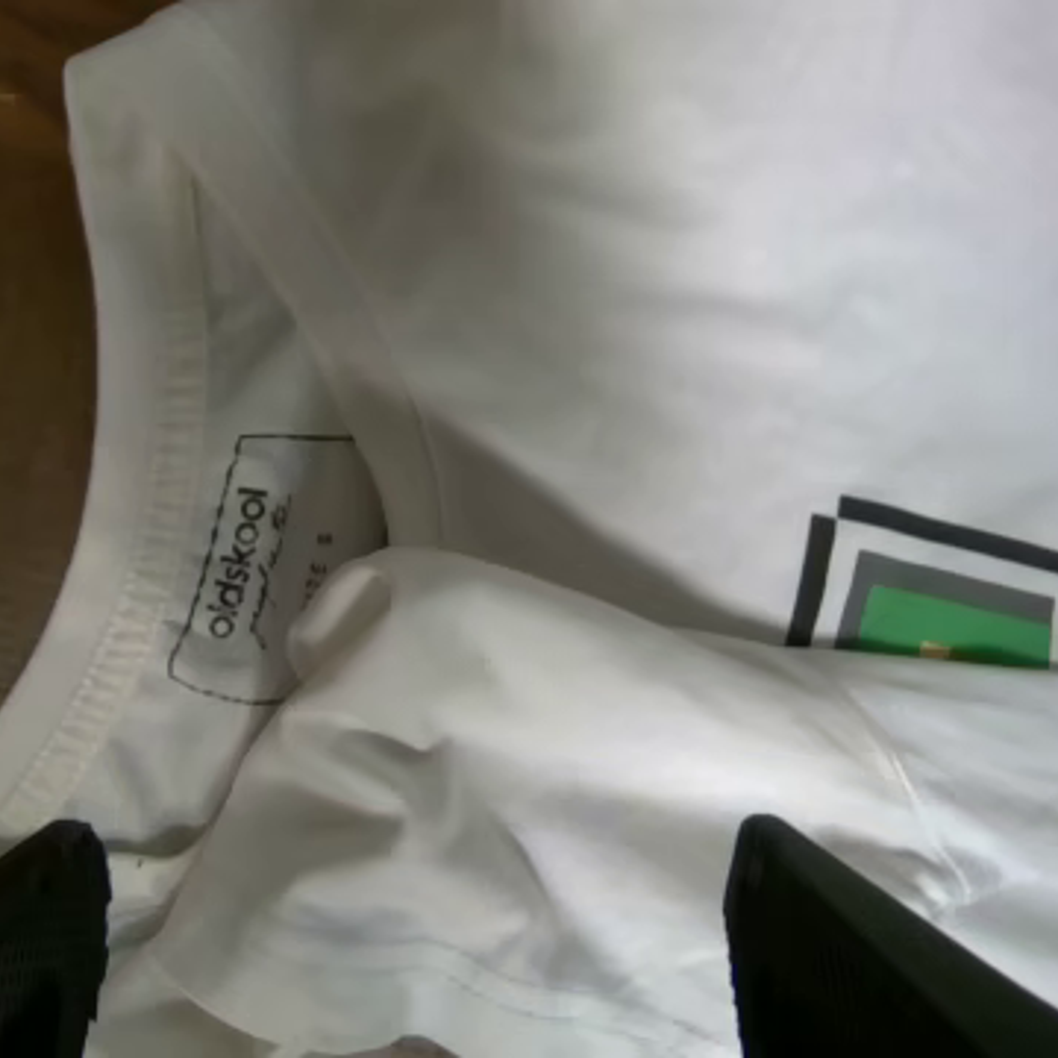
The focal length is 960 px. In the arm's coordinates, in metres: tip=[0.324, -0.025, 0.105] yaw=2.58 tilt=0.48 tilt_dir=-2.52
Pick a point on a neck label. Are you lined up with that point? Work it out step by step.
Neck label: pixel (236, 559)
Spot straight below the gripper: (298, 700)
Offset right in the picture ≈ -0.011 m
Offset up in the picture ≈ 0.026 m
Picture right, in the arm's axes = (cos(yaw), sin(yaw)) = (cos(2.58), sin(2.58)) = (-0.846, 0.533)
Picture up, in the arm's axes = (-sin(yaw), cos(yaw)) = (-0.533, -0.846)
Move = offset right × picture right + offset up × picture up = -0.011 × (-0.846, 0.533) + 0.026 × (-0.533, -0.846) = (-0.005, -0.028) m
New position = tip + move = (0.324, -0.025) + (-0.005, -0.028) = (0.319, -0.053) m
Length of the move = √((-0.005)² + (-0.028)²) = 0.028 m
Lined up (within 0.02 m)? 0.028 ≥ 0.02, so no
